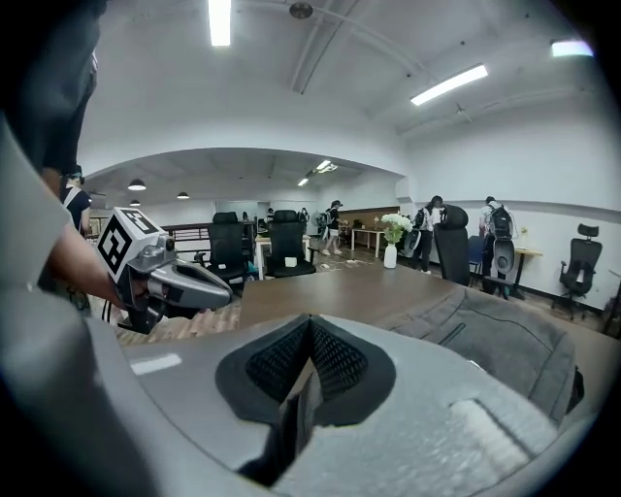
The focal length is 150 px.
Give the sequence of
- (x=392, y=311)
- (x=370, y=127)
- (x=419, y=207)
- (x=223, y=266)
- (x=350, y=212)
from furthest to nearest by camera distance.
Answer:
(x=350, y=212) → (x=419, y=207) → (x=370, y=127) → (x=223, y=266) → (x=392, y=311)

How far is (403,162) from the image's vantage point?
291.7cm

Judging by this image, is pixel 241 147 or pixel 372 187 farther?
pixel 372 187

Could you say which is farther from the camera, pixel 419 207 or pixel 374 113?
pixel 419 207

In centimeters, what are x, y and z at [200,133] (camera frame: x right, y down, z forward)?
(-160.3, -159.5, 153.1)

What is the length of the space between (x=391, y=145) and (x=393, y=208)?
1.620 m

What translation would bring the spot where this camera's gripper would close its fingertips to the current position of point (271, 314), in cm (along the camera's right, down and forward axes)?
(-9.6, 13.6, 24.9)

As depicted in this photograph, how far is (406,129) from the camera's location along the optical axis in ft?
8.133

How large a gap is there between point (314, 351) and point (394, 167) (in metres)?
3.772

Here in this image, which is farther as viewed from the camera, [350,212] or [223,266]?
[350,212]

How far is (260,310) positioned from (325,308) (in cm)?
18.1

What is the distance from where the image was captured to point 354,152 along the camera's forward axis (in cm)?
245.2

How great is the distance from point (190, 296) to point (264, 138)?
2.471 metres

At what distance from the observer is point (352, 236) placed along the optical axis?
14.980ft

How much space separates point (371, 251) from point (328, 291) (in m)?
4.131

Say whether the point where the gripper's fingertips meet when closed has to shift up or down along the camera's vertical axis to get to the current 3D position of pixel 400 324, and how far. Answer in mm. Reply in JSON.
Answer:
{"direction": "down", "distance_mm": 101}

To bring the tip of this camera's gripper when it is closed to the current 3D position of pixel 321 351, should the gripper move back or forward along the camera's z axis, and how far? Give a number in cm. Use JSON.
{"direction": "back", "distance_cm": 2.3}

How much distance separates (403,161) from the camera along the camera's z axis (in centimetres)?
291.9

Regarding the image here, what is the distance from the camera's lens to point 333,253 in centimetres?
415.6

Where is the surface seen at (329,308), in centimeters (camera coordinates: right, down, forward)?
(5.3, 18.2, 38.8)

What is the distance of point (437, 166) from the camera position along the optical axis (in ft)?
7.663

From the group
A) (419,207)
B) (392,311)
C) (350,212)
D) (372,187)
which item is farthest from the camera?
(350,212)

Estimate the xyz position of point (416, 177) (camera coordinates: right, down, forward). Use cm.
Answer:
(251.8, -156.3, 286.4)

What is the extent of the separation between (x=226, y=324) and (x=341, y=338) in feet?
5.376

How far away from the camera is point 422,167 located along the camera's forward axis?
266.6cm

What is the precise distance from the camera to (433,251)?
8.834 ft

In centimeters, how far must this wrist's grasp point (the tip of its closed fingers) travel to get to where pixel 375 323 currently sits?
29.4
